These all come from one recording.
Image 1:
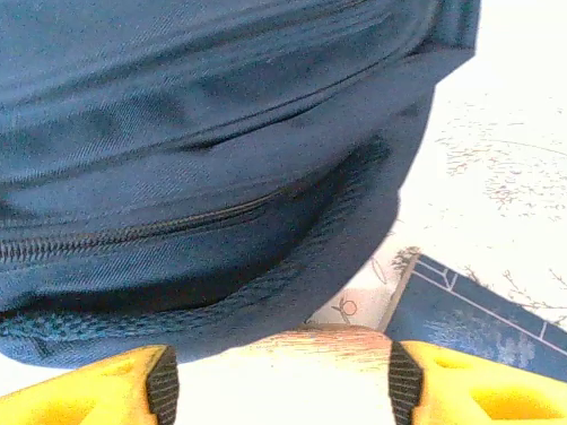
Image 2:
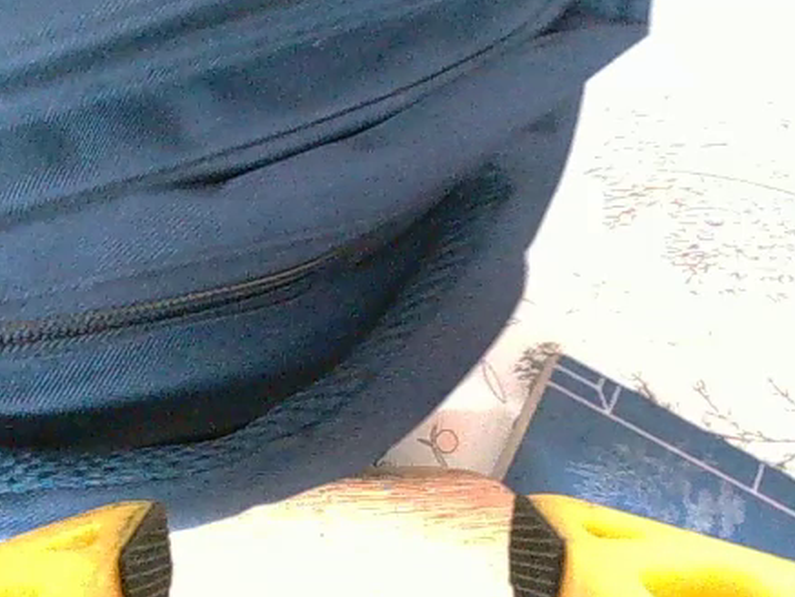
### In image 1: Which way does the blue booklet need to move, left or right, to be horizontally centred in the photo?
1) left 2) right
1

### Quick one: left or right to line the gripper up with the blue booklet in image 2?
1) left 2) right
2

